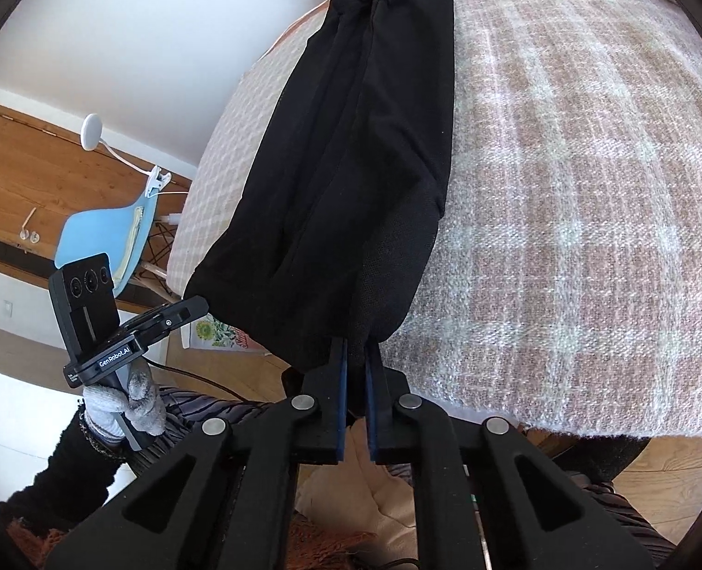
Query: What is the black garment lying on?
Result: The black garment is lying on the plaid cover.
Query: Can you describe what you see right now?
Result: I see a black garment lying on a plaid bed cover, with my gripper jaws at its near end, another hand-held gripper to the left and a blue chair on the wooden floor beyond.
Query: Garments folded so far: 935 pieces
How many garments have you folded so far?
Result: 935 pieces
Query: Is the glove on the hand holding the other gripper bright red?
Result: No, it's grey.
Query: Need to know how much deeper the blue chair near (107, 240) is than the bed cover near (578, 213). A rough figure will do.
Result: Roughly 72 centimeters.
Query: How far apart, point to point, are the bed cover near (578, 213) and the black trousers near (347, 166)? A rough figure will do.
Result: About 12 centimeters apart.
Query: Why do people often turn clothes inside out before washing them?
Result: It helps protect the outer surface from fading and wear.
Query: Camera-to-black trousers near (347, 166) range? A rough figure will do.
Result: Roughly 15 centimeters.
